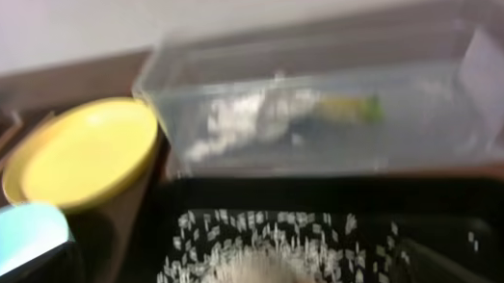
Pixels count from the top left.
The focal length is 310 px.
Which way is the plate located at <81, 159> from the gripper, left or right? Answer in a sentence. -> With the gripper as reference, the plate located at <81, 159> sits to the left.
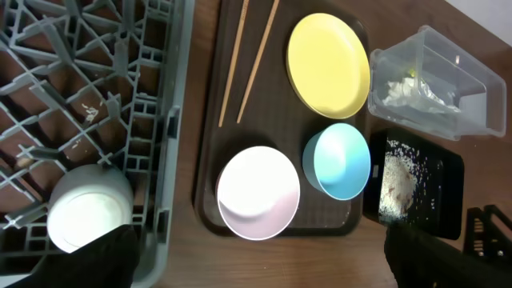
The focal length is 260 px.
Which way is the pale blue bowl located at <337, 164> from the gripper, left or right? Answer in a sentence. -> With the gripper as reference, the pale blue bowl located at <337, 164> sits to the right.
